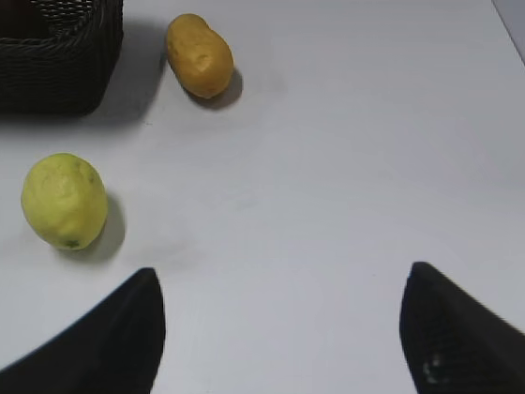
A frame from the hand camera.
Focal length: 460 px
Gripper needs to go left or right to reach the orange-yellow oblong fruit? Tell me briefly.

Left, as far as I can tell.

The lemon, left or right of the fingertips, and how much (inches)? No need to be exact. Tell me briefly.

Close to 7 inches left.

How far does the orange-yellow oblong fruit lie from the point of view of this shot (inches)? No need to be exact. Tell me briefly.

Roughly 19 inches.

